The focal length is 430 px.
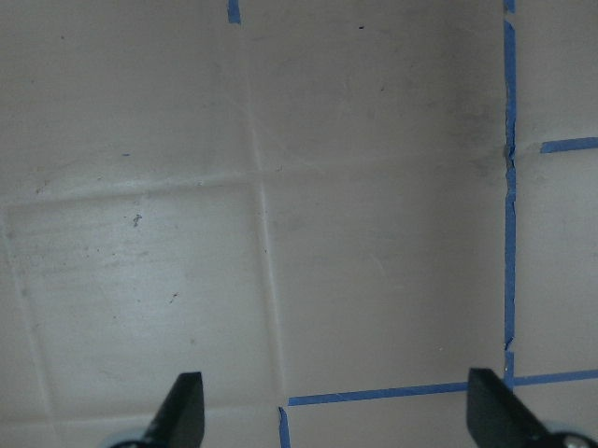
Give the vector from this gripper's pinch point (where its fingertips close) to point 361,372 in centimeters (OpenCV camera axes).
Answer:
(4.9, 9.1, 27.6)

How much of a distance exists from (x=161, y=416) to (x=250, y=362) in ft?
1.083

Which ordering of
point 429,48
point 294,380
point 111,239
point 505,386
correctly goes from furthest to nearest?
point 294,380 > point 111,239 > point 429,48 > point 505,386

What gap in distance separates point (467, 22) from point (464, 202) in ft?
0.511

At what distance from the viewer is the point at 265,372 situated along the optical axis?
1.435 feet

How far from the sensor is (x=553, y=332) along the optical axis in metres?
0.427

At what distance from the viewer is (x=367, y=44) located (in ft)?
1.230

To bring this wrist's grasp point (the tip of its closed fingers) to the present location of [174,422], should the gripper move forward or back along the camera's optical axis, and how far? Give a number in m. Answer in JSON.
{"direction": "back", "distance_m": 0.045}

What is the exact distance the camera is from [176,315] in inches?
16.74

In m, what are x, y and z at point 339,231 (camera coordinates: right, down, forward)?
(0.037, 0.005, 0.408)

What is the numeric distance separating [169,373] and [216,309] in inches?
3.37

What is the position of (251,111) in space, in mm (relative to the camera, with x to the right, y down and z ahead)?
(-43, -102, 386)

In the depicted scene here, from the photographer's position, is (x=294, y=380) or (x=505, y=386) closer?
(x=505, y=386)

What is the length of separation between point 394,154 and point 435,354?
203 millimetres

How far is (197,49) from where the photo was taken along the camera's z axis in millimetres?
376

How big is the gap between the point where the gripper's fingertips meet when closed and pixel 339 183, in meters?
0.258

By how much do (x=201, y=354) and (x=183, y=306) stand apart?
0.053m

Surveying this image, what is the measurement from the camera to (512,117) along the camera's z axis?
386 mm

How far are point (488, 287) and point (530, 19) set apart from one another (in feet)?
0.794

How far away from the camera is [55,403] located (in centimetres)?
44.4

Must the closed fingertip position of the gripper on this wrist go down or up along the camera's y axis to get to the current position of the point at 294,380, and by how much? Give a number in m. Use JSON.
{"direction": "down", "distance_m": 0.099}

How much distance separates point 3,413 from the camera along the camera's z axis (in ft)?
1.460

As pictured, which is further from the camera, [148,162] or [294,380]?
[294,380]

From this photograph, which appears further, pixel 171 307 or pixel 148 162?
pixel 171 307

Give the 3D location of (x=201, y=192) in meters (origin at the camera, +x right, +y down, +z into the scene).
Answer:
(-0.091, -0.030, 0.401)

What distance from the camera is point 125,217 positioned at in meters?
0.405

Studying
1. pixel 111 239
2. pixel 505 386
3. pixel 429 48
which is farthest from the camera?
pixel 111 239
